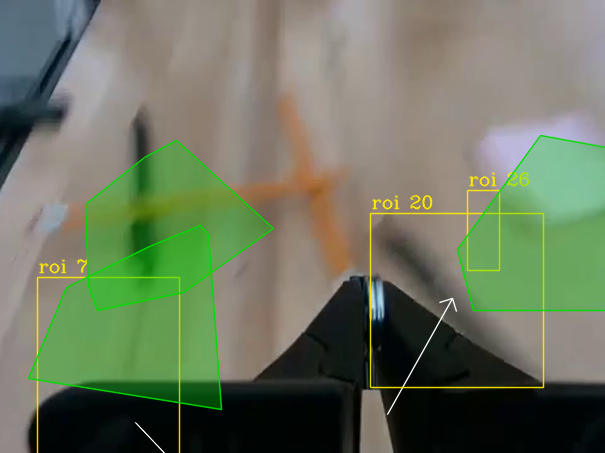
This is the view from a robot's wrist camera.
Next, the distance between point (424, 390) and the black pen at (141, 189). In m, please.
Roughly 0.239 metres.
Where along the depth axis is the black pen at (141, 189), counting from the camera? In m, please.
Roughly 0.263 metres.
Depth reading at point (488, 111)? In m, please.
Roughly 0.285 metres.
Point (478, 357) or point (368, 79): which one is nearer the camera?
Point (478, 357).
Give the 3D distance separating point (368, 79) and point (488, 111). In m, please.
Roughly 0.093 metres.
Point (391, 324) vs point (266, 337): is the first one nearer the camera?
Yes.
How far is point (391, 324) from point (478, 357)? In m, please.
Roughly 0.019 metres.
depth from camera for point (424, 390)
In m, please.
Roughly 0.062 metres.
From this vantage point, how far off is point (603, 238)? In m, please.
Roughly 0.219 metres.
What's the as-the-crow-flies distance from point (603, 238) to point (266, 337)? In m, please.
Roughly 0.194 metres.
